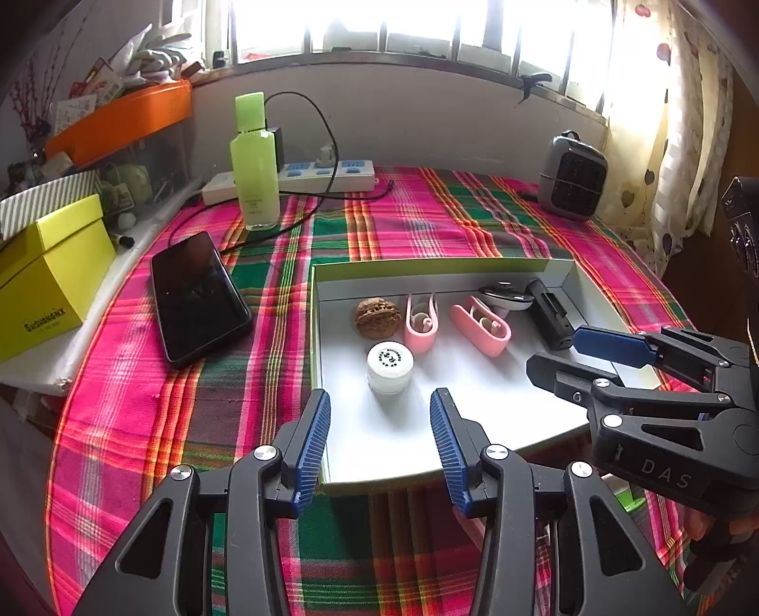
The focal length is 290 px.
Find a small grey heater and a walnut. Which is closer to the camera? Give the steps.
Small grey heater: at (573, 176), depth ≈ 33.7 cm
Walnut: at (378, 317), depth ≈ 18.6 cm
Compare the depths: 18.6 < 33.7
Closer: walnut
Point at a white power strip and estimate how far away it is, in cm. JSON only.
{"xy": [354, 176], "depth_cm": 35.9}
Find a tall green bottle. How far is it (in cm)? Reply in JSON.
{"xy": [254, 155], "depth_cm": 23.9}
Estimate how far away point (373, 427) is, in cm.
15.9
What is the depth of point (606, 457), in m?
0.068
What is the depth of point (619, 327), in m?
0.185
